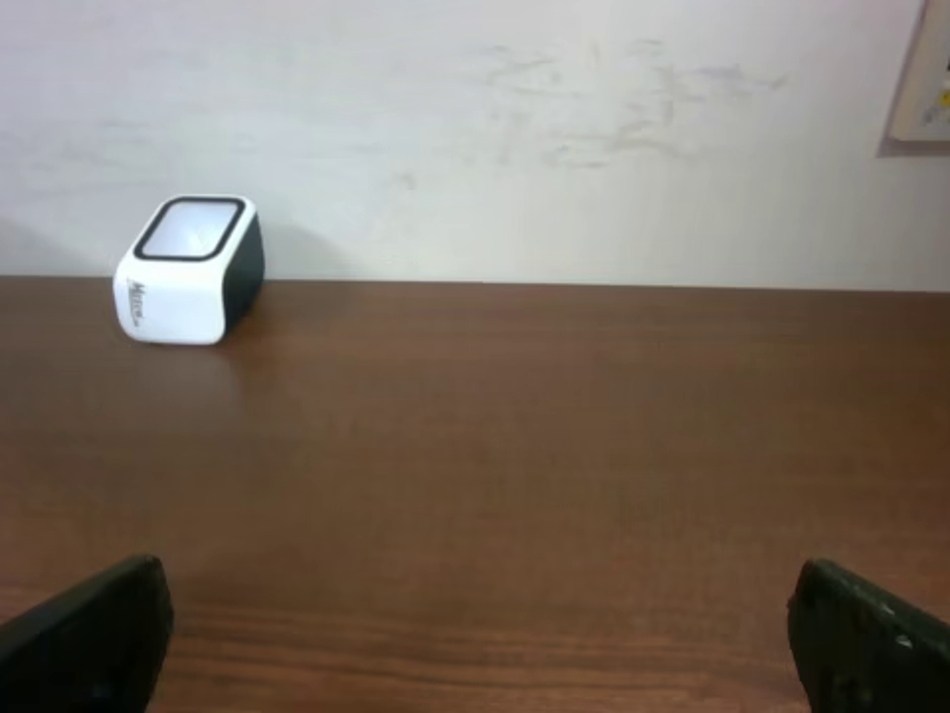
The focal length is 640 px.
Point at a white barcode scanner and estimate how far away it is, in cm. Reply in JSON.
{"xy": [190, 268], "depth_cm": 49.6}
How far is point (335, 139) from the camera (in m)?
0.572
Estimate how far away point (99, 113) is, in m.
0.568
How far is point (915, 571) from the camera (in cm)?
31.6
